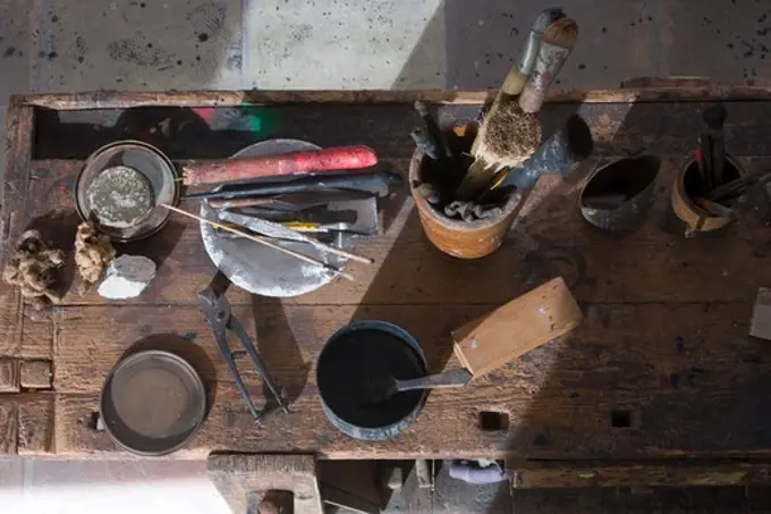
I'd like the distance from the camera to the terracotta pot located at <460, 229>.
Depth: 1.72 metres.
Quick check: how far is the wooden block located at <517, 327> from the black paint pot located at <358, 369>?
roughly 0.25 metres
From the camera, how far is the wooden block located at <517, 327>?
The wooden block located at <517, 327> sits about 1.79 metres away.
